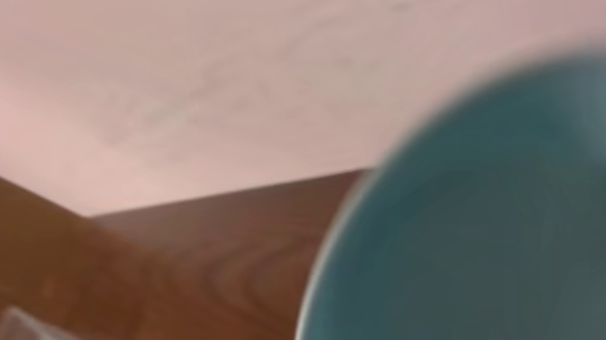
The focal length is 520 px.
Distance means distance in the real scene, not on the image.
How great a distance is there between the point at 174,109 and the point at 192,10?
15.8cm

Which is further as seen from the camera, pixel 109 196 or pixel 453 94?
pixel 109 196

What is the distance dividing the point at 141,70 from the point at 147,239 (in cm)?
40.8

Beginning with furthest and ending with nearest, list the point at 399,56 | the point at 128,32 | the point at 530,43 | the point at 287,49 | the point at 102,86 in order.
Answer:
the point at 102,86 > the point at 128,32 > the point at 287,49 > the point at 399,56 > the point at 530,43

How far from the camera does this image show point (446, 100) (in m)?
0.321

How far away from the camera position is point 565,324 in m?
0.131

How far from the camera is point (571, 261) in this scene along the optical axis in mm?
134

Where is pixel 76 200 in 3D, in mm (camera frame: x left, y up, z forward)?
(464, -62, 1030)

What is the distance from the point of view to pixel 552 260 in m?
0.133

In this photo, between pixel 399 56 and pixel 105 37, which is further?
pixel 105 37

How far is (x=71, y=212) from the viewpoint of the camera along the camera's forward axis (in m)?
1.170

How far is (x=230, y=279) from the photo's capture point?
0.520 m

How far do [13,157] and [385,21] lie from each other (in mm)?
816

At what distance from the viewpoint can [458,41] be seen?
275 mm

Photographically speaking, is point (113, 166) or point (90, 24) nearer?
point (90, 24)

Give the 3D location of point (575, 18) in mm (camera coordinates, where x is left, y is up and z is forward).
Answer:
(-121, 67, 238)

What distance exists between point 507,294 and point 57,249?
1196mm

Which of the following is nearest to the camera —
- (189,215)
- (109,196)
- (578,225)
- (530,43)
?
(578,225)

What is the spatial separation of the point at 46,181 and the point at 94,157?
0.330 metres

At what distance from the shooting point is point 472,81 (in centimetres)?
29.8

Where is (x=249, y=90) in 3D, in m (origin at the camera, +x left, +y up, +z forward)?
(0.041, 0.059, 0.393)

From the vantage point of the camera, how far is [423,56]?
0.963ft

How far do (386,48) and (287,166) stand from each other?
221 millimetres
